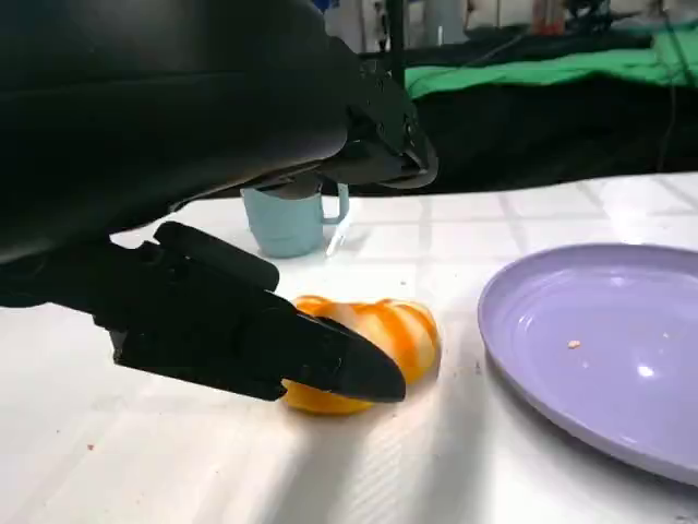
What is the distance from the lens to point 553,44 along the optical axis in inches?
36.59

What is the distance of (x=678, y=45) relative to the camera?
30.19 inches

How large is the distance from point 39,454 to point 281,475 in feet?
0.454

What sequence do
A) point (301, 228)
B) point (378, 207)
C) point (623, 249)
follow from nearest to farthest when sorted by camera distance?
point (623, 249) < point (301, 228) < point (378, 207)

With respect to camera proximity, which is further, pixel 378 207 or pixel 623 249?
pixel 378 207

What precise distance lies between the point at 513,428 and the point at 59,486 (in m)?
0.229

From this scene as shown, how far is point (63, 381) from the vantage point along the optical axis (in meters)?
0.284

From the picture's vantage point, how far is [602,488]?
0.599ft

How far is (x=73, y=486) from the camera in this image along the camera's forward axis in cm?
21.1

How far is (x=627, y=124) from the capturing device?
0.693 m

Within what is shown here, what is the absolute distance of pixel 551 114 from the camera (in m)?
0.713

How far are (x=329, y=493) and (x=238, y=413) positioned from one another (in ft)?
0.251

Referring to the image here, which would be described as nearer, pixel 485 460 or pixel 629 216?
pixel 485 460

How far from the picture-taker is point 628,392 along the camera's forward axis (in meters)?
0.225

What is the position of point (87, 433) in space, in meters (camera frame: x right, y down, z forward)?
(-0.151, 0.097, 0.241)

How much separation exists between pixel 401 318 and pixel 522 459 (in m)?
0.092

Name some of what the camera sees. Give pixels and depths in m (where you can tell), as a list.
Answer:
- plate [611,349]: 0.253 m
- mug [289,218]: 0.399 m
- bread [376,333]

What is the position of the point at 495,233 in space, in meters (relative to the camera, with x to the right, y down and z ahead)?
(0.137, -0.030, 0.420)
